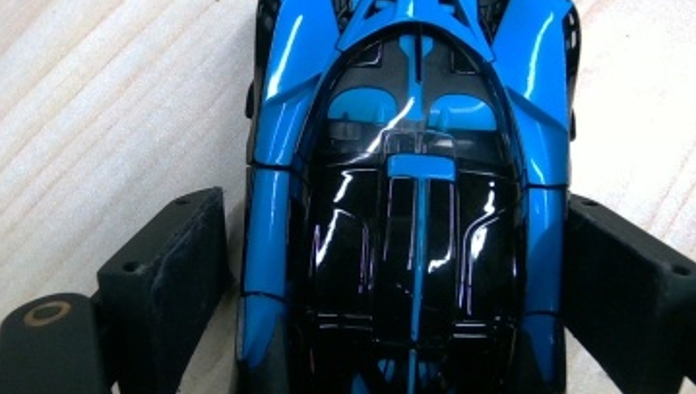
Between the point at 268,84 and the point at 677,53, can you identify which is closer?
the point at 268,84

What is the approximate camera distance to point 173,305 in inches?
2.62

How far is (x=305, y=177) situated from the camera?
73 mm

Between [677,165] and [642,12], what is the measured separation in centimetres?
4.2

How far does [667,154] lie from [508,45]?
60 mm

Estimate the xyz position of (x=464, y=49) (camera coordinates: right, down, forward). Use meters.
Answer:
(0.021, -0.026, 0.074)

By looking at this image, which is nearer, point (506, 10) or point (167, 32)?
point (506, 10)

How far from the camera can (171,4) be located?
0.112 meters

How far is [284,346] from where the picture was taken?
0.068 m

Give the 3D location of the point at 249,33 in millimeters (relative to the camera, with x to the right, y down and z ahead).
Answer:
(-27, -44, 111)

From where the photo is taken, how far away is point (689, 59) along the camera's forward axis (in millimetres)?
111

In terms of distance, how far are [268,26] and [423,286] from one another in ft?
0.172

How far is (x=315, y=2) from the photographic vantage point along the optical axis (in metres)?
0.075

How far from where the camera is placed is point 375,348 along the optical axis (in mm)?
67

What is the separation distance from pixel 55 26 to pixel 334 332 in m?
0.113

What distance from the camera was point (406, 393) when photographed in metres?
0.066

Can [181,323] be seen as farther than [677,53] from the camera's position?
No

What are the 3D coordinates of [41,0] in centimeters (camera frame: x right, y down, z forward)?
(-8.5, -5.4, 11.2)

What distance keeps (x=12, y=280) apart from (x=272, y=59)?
3.61 inches

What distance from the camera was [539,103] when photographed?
7.8 cm

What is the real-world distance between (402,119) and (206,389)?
0.266 feet
